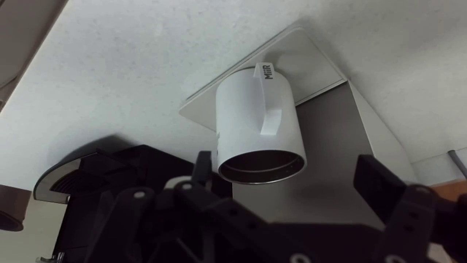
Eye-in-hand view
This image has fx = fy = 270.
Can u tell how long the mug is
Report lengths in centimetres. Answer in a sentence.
The overall length of the mug works out to 12.1 cm.

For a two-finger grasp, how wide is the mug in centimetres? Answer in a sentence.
The breadth of the mug is about 7.9 cm.

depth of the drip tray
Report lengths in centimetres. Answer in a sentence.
The drip tray sits 27.4 cm from the camera.

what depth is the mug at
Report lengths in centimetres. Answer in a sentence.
The camera depth at the mug is 23.8 cm.

